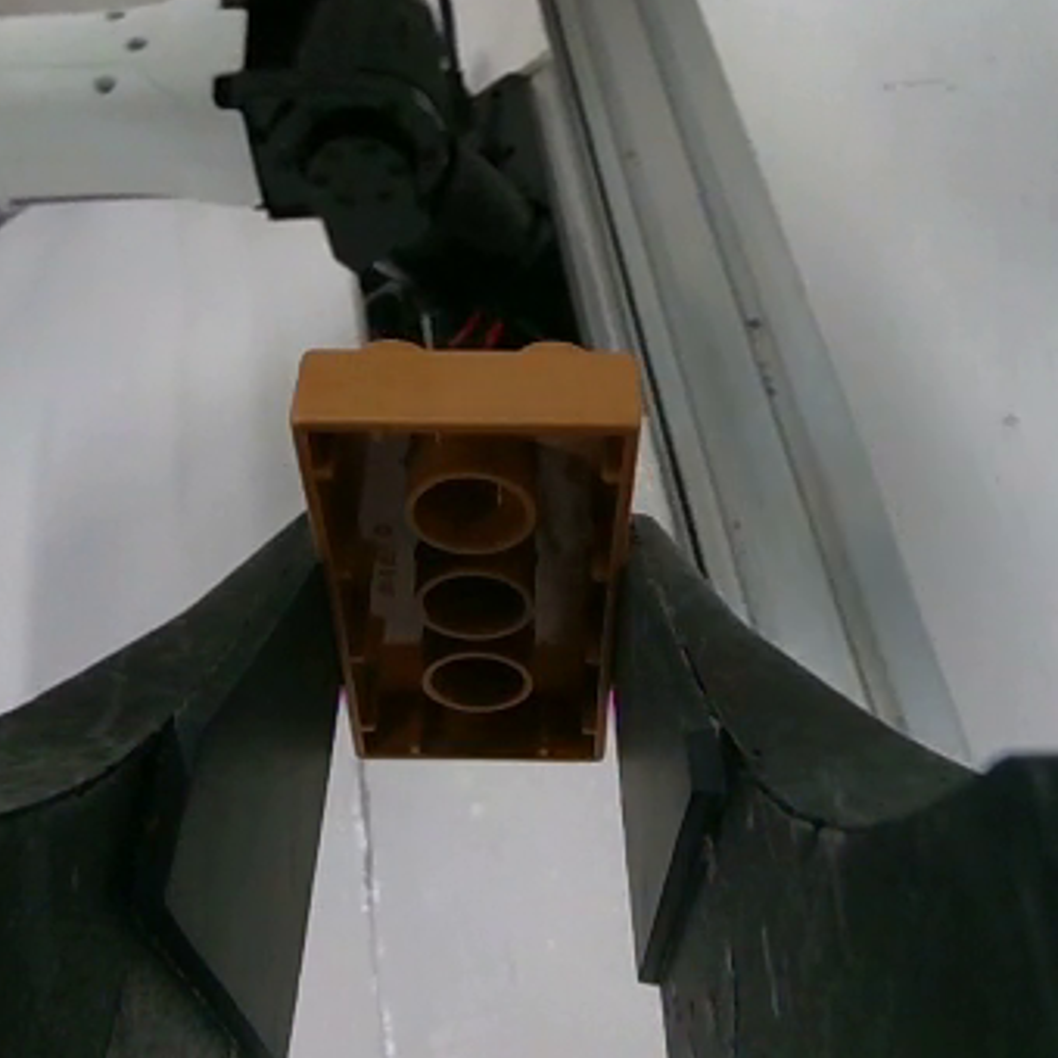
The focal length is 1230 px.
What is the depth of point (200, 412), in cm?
61.8
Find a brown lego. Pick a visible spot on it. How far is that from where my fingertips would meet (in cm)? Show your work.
Where the fingertips would meet: pixel (476, 540), depth ≈ 14.9 cm
Brown lego: pixel (468, 471), depth ≈ 11.5 cm
Ahead = object depth − fingertip depth = 11.5 − 14.9 = -3.4 cm
Right of the fingertips ≈ 0.1 cm
Down from the fingertips ≈ -1.1 cm
Total distance = √(ahead² + right² + down²) = √((-3.4)² + 0.1² + (-1.1)²) = 3.6 cm
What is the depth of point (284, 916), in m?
0.110
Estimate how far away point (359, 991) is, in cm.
41.7
